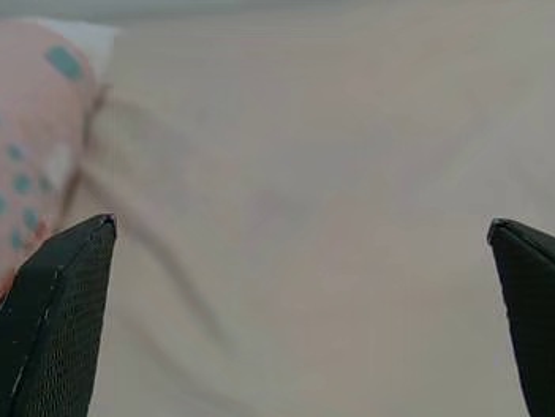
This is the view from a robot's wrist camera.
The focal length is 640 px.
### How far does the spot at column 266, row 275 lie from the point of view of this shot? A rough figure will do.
about 18 inches

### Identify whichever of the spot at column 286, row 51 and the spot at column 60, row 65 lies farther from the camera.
the spot at column 286, row 51

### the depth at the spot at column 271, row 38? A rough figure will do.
about 31 inches

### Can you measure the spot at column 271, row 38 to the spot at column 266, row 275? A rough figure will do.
about 17 inches

